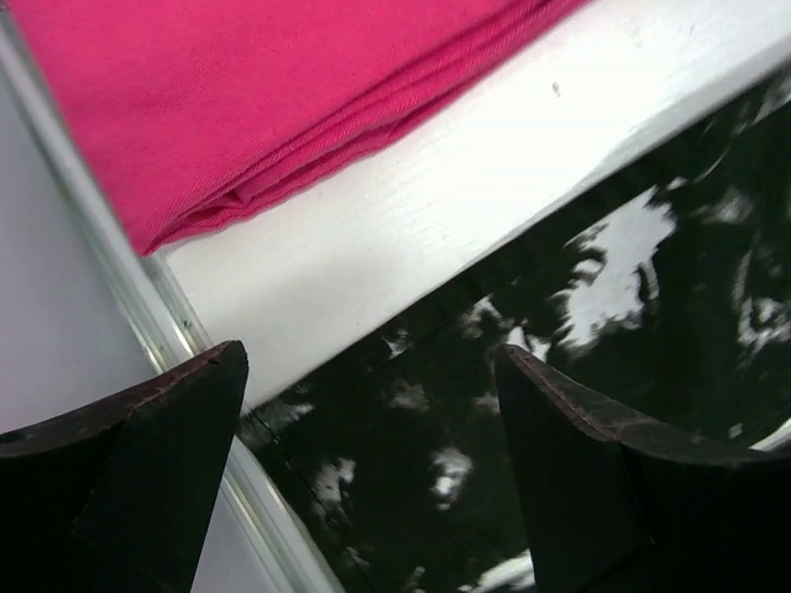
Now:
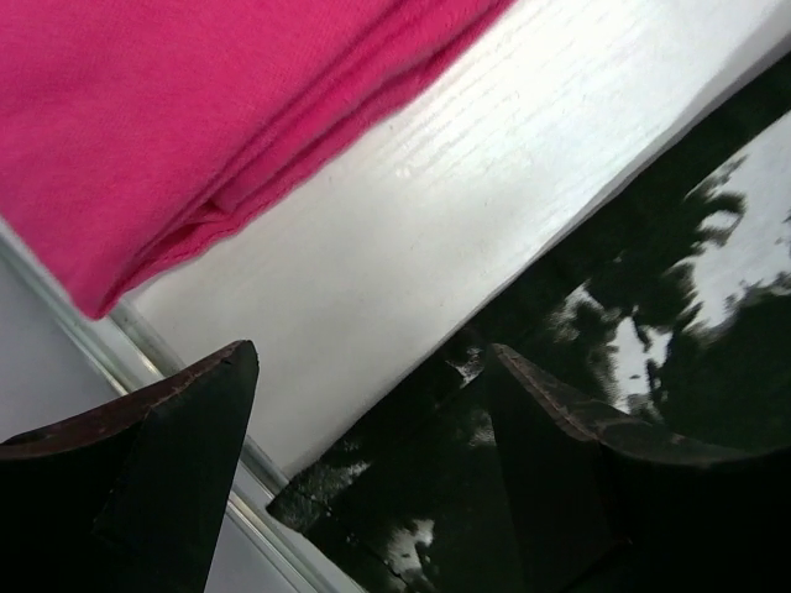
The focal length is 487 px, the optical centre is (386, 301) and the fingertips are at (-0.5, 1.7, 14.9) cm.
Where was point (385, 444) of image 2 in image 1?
[327, 392]
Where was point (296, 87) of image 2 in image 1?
[302, 127]
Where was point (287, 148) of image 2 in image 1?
[290, 165]
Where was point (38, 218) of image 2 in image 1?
[122, 181]
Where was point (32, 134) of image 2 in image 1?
[131, 129]
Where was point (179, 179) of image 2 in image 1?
[217, 171]
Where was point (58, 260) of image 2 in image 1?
[127, 211]
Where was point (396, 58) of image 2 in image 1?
[369, 120]
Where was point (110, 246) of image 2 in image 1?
[164, 207]
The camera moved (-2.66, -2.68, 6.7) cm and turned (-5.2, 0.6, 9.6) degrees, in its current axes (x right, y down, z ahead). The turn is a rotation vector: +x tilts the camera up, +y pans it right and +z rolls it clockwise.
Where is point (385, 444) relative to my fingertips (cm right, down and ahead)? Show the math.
Match in image 1: (327, 392)
Lens distortion: small
Corrected for the turn = (327, 392) rotated by (5.2, -0.6, -9.6) degrees = (335, 356)
Disparity in y = 356 - 444 = -88 px
Pixels from centre = 356 - 301 = 55 px
Depth = (focal length * move down - pixels from centre * move ahead) / disparity = (487 * (-2.68) - 55 * 6.7) / (-88) = (-1305.16 - 368.5) / (-88) = -1673.66 / (-88) = 19.0 cm
Right of the camera = (x - centre x) * depth / focal length = (385 - 386) * 19.0 / 487 = 0.0 cm
Down from the camera = (y - centre y) * depth / focal length = (444 - 301) * 19.0 / 487 = 5.6 cm
From the fingertips = (right, down, depth) - fingertips = (0.0, 5.6, 19.0) - (-0.5, 1.7, 14.9) = (0.5, 3.9, 4.1) cm
Between the fingers? no
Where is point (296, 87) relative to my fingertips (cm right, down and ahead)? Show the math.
Match in image 1: (302, 127)
Lens distortion: small
Corrected for the turn = (302, 127) rotated by (5.2, -0.6, -9.6) degrees = (261, 93)
Disparity in x = 261 - 296 = -35 px
Pixels from centre = 261 - 386 = -125 px
Depth = (focal length * move right - pixels from centre * move ahead) / disparity = (487 * (-2.66) - (-125) * 6.7) / (-35) = (-1295.42 - (-837.5)) / (-35) = -457.92 / (-35) = 13.1 cm
Right of the camera = (x - centre x) * depth / focal length = (296 - 386) * 13.1 / 487 = -2.4 cm
Down from the camera = (y - centre y) * depth / focal length = (87 - 301) * 13.1 / 487 = -5.8 cm
From the fingertips = (right, down, depth) - fingertips = (-2.4, -5.8, 13.1) - (-0.5, 1.7, 14.9) = (-1.9, -7.5, -1.8) cm
Between the fingers? no
